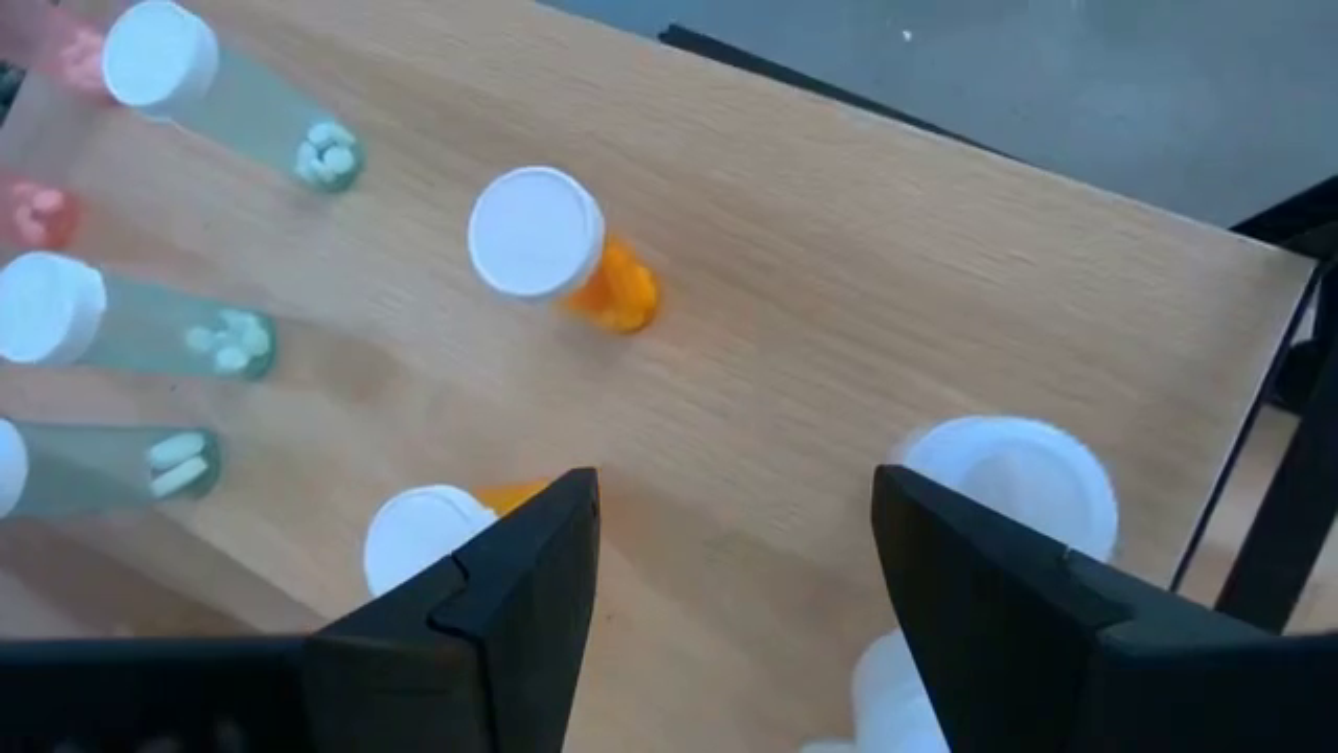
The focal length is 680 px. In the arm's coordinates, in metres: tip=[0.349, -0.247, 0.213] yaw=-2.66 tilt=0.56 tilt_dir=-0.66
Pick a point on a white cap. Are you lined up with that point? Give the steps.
White cap: pixel (536, 220)
Spot straight below the gripper: (790, 484)
Gap right in the picture ≈ -0.041 m
Gap up in the picture ≈ 0.051 m
Picture right, in the arm's axes = (cos(yaw), sin(yaw)) = (cos(-2.66), sin(-2.66)) = (-0.886, -0.463)
Picture up, in the arm's axes = (-sin(yaw), cos(yaw)) = (0.463, -0.886)
Move = gap right × picture right + gap up × picture up = -0.041 × (-0.886, -0.463) + 0.051 × (0.463, -0.886) = (0.060, -0.026) m
Goal = tip + move = (0.349, -0.247) + (0.060, -0.026) = (0.409, -0.273) m
Distance to move = √(0.060² + (-0.026)²) = 0.065 m
Lined up (within 0.02 m)? 0.065 ≥ 0.02, so no
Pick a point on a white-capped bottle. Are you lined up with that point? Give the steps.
White-capped bottle: pixel (178, 76)
Spot straight below the gripper: (790, 484)
Gap right in the picture ≈ -0.130 m
Gap up in the picture ≈ 0.093 m
Picture right, in the arm's axes = (cos(yaw), sin(yaw)) = (cos(-2.66), sin(-2.66)) = (-0.886, -0.463)
Picture up, in the arm's axes = (-sin(yaw), cos(yaw)) = (0.463, -0.886)
Move = gap right × picture right + gap up × picture up = -0.130 × (-0.886, -0.463) + 0.093 × (0.463, -0.886) = (0.158, -0.022) m
Goal = tip + move = (0.349, -0.247) + (0.158, -0.022) = (0.507, -0.269) m
Distance to move = √(0.158² + (-0.022)²) = 0.160 m
Lined up (within 0.02 m)? 0.160 ≥ 0.02, so no
